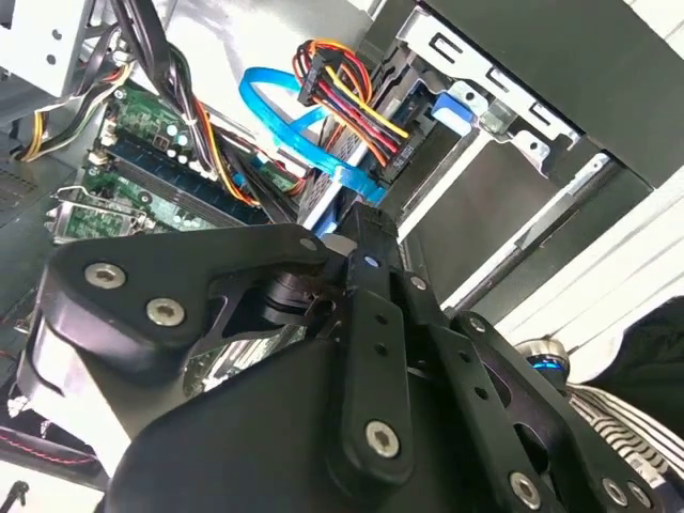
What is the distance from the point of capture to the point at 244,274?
9.4cm

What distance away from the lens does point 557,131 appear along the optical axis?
16.2 cm

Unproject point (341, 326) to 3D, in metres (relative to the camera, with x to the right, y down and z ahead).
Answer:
(0.000, 0.016, 0.092)

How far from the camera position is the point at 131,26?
0.661 ft

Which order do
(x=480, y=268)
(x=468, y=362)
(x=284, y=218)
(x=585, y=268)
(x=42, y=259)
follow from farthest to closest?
(x=585, y=268) → (x=42, y=259) → (x=284, y=218) → (x=480, y=268) → (x=468, y=362)

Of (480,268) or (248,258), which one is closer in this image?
(248,258)

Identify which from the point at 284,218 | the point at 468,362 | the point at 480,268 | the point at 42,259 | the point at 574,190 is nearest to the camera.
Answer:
the point at 468,362

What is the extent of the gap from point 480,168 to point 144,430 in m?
0.280

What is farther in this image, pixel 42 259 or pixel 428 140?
pixel 42 259

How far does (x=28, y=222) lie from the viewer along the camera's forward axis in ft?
1.021

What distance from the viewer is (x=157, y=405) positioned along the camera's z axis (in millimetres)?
68

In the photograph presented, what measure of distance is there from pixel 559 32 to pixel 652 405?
0.773m

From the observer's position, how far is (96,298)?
67 millimetres

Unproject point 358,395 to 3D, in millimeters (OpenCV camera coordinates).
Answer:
(3, 23, 69)

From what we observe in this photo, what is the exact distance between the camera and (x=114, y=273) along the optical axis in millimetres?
74

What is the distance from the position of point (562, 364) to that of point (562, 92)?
38.0cm

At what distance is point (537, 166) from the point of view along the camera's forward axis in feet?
0.613

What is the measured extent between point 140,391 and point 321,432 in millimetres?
30

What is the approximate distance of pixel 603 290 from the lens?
0.420 metres

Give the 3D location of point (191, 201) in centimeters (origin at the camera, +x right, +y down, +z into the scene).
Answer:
(-11.8, -4.2, 33.8)

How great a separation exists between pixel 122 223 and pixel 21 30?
0.234 metres

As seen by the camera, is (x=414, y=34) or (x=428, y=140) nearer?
(x=414, y=34)

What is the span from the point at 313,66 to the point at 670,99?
0.437 ft
